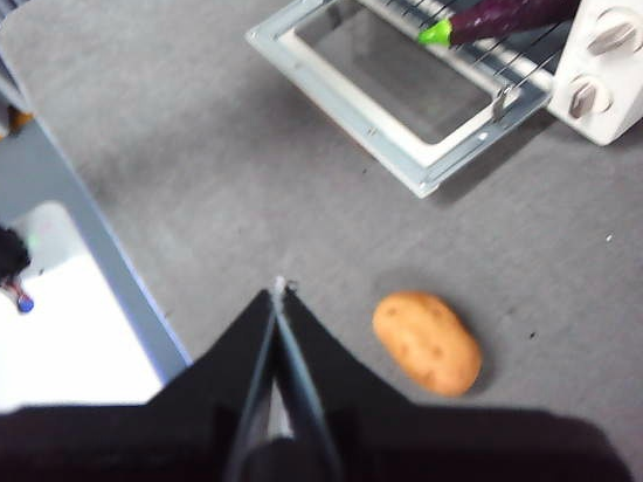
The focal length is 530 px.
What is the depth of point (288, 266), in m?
0.516
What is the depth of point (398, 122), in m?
0.518
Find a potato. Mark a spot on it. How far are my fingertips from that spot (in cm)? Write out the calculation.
Where the fingertips would meet: pixel (282, 326), depth: about 12.3 cm
Potato: pixel (428, 343), depth: about 40.7 cm
Forward = object depth - fingertip depth = 40.7 - 12.3 = 28.4 cm
Right of the fingertips: about 11.5 cm
Down from the fingertips: about 8.1 cm
Total distance = sqrt(forward^2 + right^2 + down^2) = sqrt(28.4^2 + 11.5^2 + 8.1^2) = 31.7 cm
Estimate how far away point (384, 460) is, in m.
0.054
